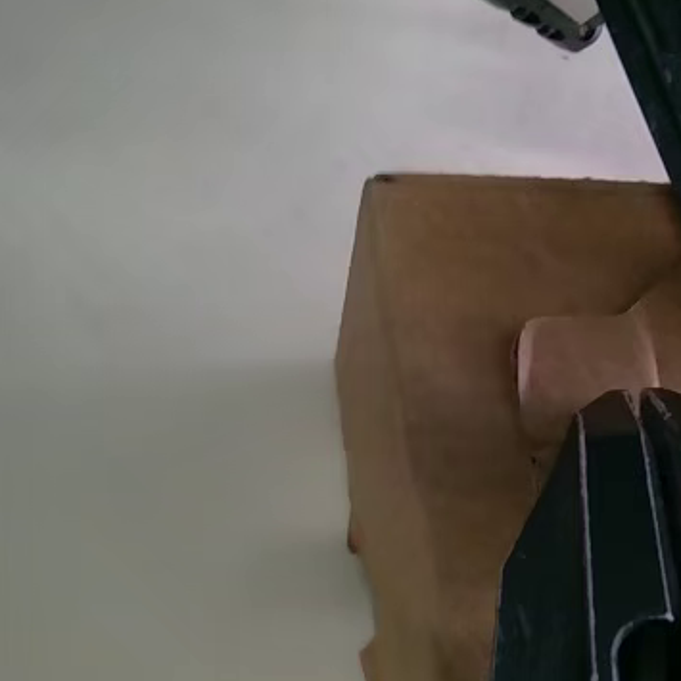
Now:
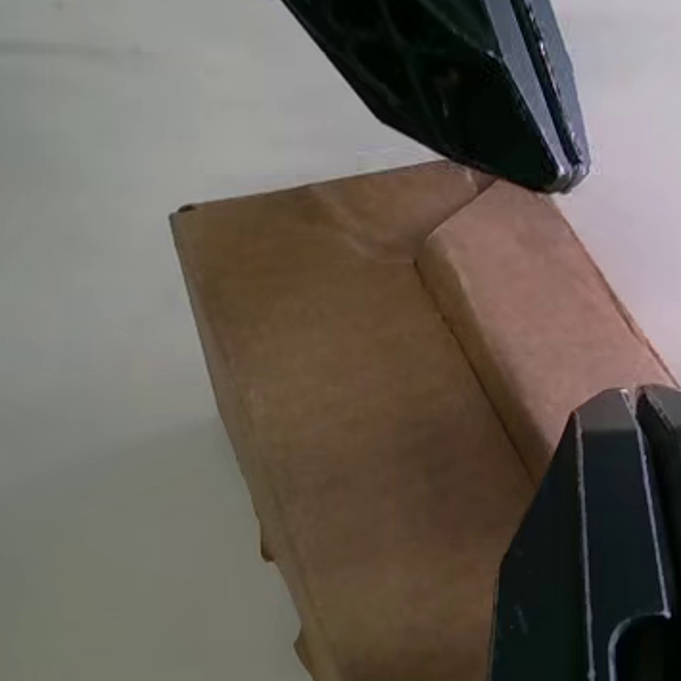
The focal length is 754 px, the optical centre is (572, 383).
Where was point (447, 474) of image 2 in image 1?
hidden
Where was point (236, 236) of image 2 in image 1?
[452, 216]
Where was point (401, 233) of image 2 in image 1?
[634, 264]
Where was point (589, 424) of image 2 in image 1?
on the gripper
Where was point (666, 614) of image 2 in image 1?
on the gripper
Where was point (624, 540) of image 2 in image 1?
on the gripper
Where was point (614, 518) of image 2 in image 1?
on the gripper
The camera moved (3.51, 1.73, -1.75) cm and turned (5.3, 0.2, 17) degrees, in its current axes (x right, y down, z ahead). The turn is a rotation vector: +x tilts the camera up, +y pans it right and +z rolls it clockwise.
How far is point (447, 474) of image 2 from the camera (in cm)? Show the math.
Match in image 1: hidden, so can't triangulate
Estimated depth ≈ 11.0 cm
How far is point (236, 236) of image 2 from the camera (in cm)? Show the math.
Match in image 1: (452, 216)
Lens distortion: small
With the camera's turn undone = (452, 216) rotated by (-5.3, -0.2, -17) degrees = (418, 329)
Parallax in x = 418 − 236 = 182 px
Pixels from centre = 418 − 572 = -154 px
Depth = (focal length × move right − pixels from centre × move ahead) ÷ parallax = (754 × 3.51 − (-154) × (-1.75)) ÷ 182 = (2646.54 − 269.5) ÷ 182 = 2377.04 ÷ 182 = 13.1 cm
